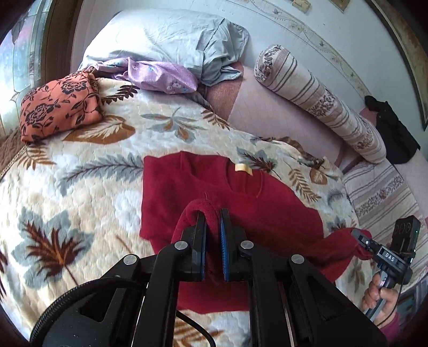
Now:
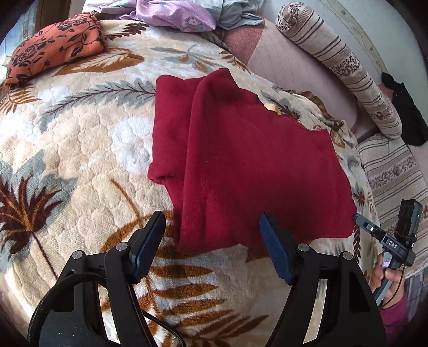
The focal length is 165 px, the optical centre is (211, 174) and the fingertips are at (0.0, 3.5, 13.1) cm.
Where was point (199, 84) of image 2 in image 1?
[174, 163]
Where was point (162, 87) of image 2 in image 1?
[147, 170]
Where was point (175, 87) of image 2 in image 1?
[155, 168]
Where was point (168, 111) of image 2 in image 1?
[151, 190]
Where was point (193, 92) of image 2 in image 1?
[169, 171]
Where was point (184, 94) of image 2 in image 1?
[162, 174]
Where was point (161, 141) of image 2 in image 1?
[147, 212]
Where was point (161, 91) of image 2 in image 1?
[147, 173]
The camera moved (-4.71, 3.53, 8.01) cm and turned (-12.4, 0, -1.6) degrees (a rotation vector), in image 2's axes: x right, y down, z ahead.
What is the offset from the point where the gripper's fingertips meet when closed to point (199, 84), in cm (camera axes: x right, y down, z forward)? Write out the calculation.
Same point in image 1: (174, 163)
Lens distortion: too large to triangulate
Estimated depth ≈ 17.9 cm
Right of the camera ≈ -1.4 cm
Down from the camera ≈ -11.0 cm
From the fingertips = (right, down, depth) - fingertips = (-1.4, -11.0, 17.9) - (0.0, 3.5, 13.1) = (-1.4, -14.5, 4.8) cm
If I closed now, would that point be between the fingertips? no
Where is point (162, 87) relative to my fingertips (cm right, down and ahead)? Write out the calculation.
Same point in image 1: (147, 170)
Lens distortion: too large to triangulate
Estimated depth ≈ 17.1 cm
Right of the camera ≈ -5.9 cm
Down from the camera ≈ -10.4 cm
From the fingertips = (right, down, depth) - fingertips = (-5.9, -10.4, 17.1) - (0.0, 3.5, 13.1) = (-5.9, -13.9, 4.0) cm
If I closed now, would that point be between the fingertips? no
